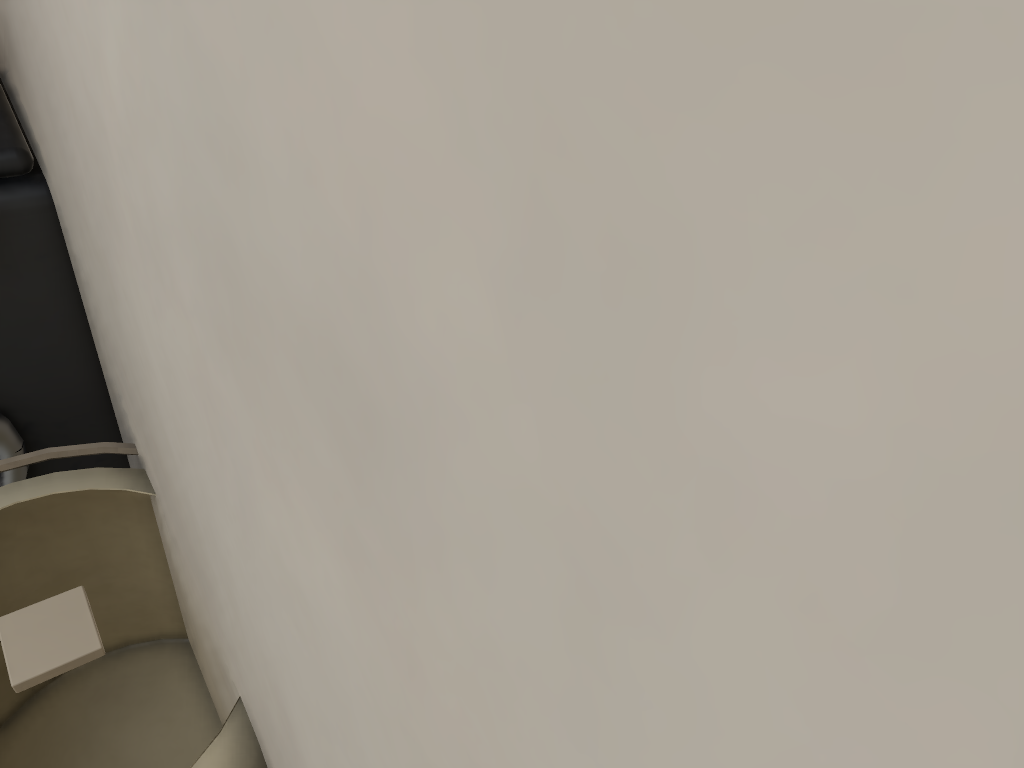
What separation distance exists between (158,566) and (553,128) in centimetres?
122.9

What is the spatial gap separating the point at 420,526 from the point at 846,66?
5.54 inches

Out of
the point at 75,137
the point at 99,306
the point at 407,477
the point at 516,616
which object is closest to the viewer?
the point at 516,616

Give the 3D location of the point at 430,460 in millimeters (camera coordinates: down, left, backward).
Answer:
(17, 18, -161)

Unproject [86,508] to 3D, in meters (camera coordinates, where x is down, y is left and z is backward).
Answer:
(0.172, 0.587, -1.009)

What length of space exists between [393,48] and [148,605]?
1.32 meters

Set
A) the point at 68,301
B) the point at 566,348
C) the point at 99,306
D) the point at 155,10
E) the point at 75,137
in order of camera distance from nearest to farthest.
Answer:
the point at 566,348 → the point at 155,10 → the point at 75,137 → the point at 99,306 → the point at 68,301

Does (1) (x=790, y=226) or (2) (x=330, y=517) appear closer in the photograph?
(1) (x=790, y=226)

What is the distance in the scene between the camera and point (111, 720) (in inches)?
47.42

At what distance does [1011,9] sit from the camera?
0.05 meters

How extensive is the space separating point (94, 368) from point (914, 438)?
1.17m

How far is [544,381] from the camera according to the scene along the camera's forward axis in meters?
0.11

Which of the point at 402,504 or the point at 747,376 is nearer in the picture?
the point at 747,376

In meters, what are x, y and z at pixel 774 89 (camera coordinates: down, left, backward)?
(-0.027, -0.024, -0.068)

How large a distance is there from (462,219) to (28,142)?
1026mm

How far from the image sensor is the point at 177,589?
3.729ft

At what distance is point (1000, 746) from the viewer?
0.225 feet

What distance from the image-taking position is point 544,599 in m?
0.14

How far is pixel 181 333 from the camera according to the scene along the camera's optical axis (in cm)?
38.6

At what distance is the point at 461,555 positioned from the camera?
0.16 metres

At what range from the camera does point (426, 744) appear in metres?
0.23

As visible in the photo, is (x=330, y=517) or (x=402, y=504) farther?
(x=330, y=517)
